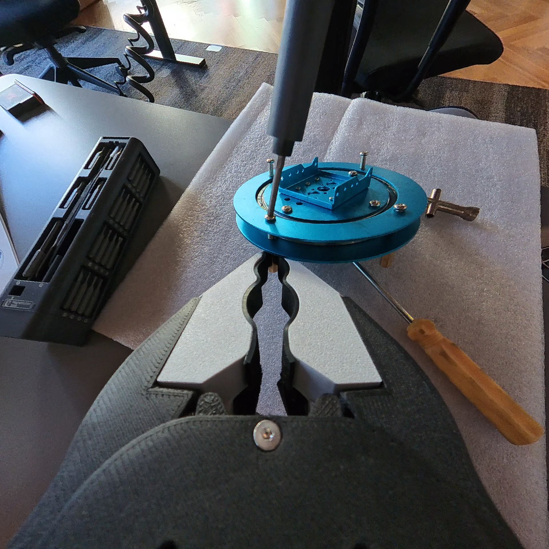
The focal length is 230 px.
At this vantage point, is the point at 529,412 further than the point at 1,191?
No

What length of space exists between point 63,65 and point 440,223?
209.5 centimetres

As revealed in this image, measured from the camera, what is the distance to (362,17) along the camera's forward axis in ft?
1.928

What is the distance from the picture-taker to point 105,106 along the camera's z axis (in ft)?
0.943

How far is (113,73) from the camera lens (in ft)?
5.428

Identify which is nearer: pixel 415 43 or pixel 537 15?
pixel 415 43

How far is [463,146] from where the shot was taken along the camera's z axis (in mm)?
207

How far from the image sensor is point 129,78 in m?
0.384

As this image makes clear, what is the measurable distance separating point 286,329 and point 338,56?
2.087 feet

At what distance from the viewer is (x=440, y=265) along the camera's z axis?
6.51 inches

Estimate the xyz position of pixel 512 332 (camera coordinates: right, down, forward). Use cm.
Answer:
(14.9, 3.6, 14.4)

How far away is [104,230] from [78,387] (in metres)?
0.110

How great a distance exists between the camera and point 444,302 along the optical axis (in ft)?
0.507

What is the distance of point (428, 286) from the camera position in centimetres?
16.0

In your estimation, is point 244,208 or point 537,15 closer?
point 244,208

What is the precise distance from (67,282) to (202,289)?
0.083 meters

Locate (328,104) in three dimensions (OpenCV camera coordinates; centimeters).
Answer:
(5.7, -17.9, 24.2)

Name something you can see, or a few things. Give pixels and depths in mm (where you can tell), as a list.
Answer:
- brass standoff [272, 265]
- yellow-handled screwdriver [472, 383]: 121 mm
- open bit case [77, 240]: 155 mm
- grey worktop [74, 124]: 276 mm
- white foam sheet [445, 166]: 200 mm
- small cross wrench [451, 208]: 172 mm
